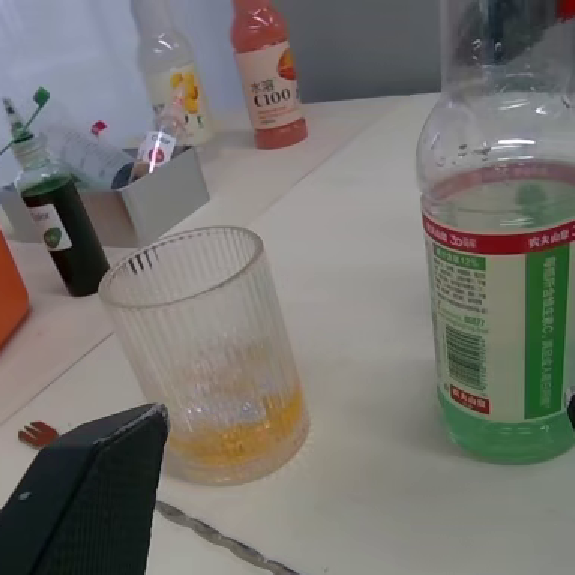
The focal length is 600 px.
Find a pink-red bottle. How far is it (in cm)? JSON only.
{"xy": [264, 72], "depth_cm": 63.5}
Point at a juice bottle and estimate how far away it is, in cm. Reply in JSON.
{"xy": [517, 285], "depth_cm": 19.7}
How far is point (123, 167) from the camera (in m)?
0.553
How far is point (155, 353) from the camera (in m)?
0.227
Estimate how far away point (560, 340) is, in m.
0.208
